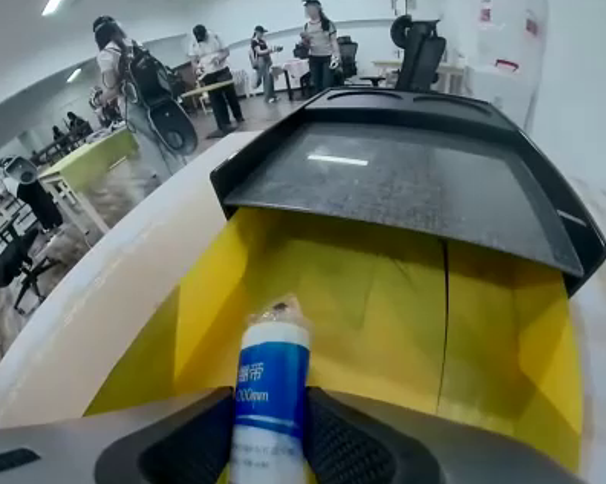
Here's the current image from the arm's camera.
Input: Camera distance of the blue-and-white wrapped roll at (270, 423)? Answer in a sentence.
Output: It's 2.8 in away.
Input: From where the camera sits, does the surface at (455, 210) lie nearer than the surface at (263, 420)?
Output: nope
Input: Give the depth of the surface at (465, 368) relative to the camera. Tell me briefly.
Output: Approximately 4.2 in.
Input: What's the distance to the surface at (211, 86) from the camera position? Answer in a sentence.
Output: The depth is 115.2 in.
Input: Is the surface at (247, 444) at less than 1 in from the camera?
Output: nope
